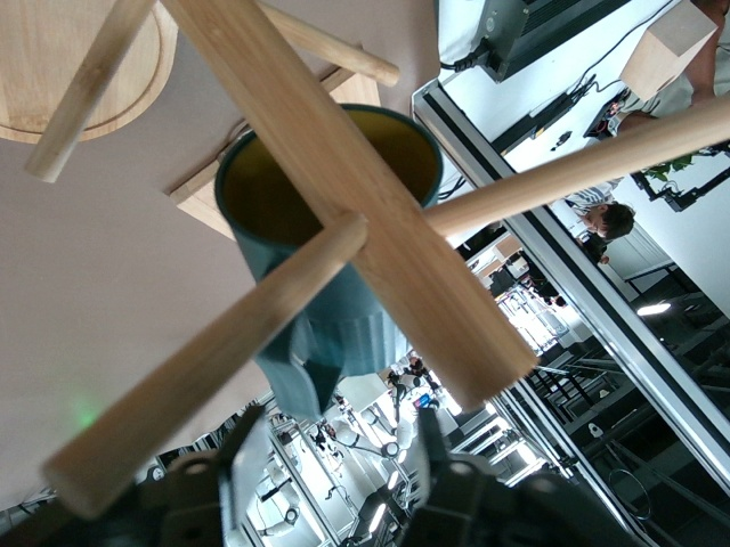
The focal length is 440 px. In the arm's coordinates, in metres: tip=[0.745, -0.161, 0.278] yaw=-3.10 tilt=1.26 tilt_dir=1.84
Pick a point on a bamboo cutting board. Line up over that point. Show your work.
Bamboo cutting board: pixel (47, 34)
Spot straight below the gripper: (315, 407)
Offset right in the picture ≈ -0.010 m
Offset up in the picture ≈ -0.020 m, after correcting for the viewing angle (in raw pixels, the point is above the landing spot)
Picture right, in the arm's axes = (cos(yaw), sin(yaw)) = (cos(-3.10), sin(-3.10)) = (-0.999, -0.042)
Picture up, in the arm's axes = (-sin(yaw), cos(yaw)) = (0.042, -0.999)
Move = offset right × picture right + offset up × picture up = -0.010 × (-0.999, -0.042) + (-0.020) × (0.042, -0.999) = (0.009, 0.020) m
Target = tip + move = (0.745, -0.161) + (0.009, 0.020) = (0.754, -0.141) m
Length of the move = √(0.009² + 0.020²) = 0.022 m
Lined up before moving (within 0.02 m)? 0.022 ≥ 0.02, so no
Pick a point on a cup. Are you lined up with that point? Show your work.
Cup: pixel (343, 335)
Spot straight below the gripper: (315, 407)
Offset right in the picture ≈ 0.024 m
Offset up in the picture ≈ 0.014 m
Picture right, in the arm's axes = (cos(yaw), sin(yaw)) = (cos(-3.10), sin(-3.10)) = (-0.999, -0.042)
Picture up, in the arm's axes = (-sin(yaw), cos(yaw)) = (0.042, -0.999)
Move = offset right × picture right + offset up × picture up = 0.024 × (-0.999, -0.042) + 0.014 × (0.042, -0.999) = (-0.023, -0.015) m
Target = tip + move = (0.745, -0.161) + (-0.023, -0.015) = (0.722, -0.176) m
Length of the move = √((-0.023)² + (-0.015)²) = 0.027 m
Lined up (within 0.02 m)? 0.027 ≥ 0.02, so no
